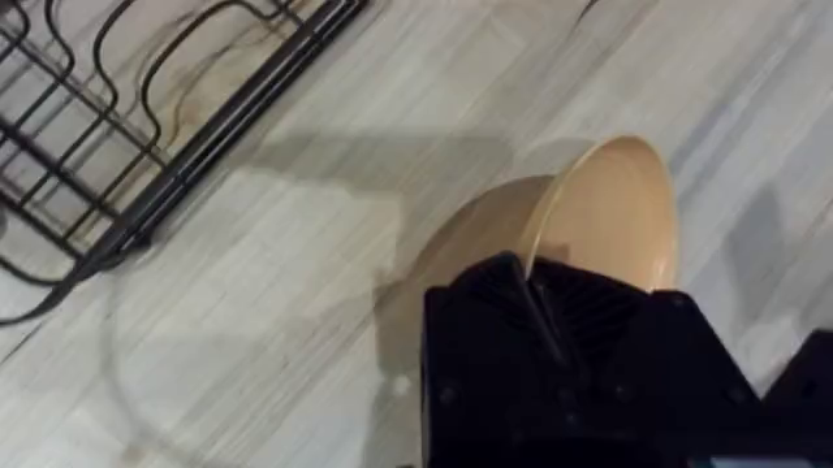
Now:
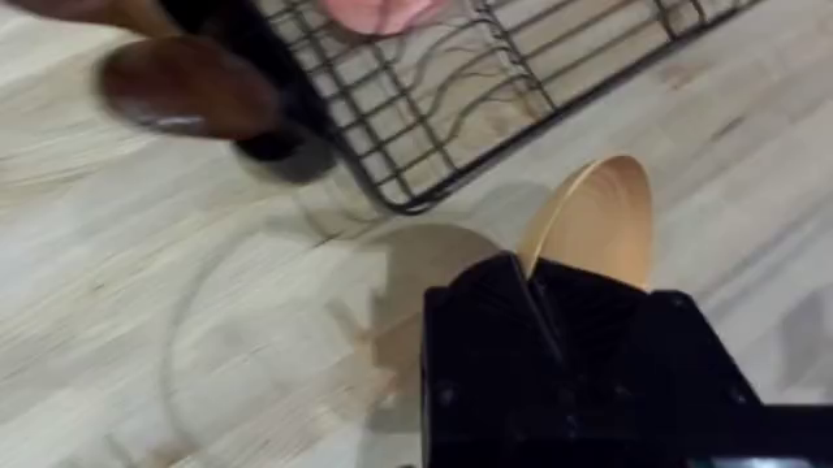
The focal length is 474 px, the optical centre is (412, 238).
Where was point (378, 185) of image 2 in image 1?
[66, 237]
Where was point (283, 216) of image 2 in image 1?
out of view
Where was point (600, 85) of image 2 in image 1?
out of view
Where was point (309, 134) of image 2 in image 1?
out of view
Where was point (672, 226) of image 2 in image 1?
[548, 160]
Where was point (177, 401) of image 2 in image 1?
out of view
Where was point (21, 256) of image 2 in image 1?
out of view
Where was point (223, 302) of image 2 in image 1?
out of view
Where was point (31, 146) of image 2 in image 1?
out of view
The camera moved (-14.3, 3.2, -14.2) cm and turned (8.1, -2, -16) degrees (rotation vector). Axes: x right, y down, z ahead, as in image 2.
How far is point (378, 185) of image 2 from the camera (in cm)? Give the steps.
Same point in image 1: (66, 237)
Lens distortion: small
With the camera's turn undone = (66, 237) rotated by (-8.1, 2, 16) degrees = (96, 212)
Parallax in x = 96 - 378 = -282 px
Pixels from centre = 96 - 412 = -316 px
Depth = (focal length * move right - pixels from centre * move ahead) / parallax = (474 * (-14.3) - (-316) * (-14.2)) / (-282) = (-6778.2 - 4487.2) / (-282) = -11265.4 / (-282) = 39.9 cm
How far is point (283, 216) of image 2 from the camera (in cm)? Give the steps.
Same point in image 1: out of view, so can't triangulate
Depth by eye: about 39.6 cm
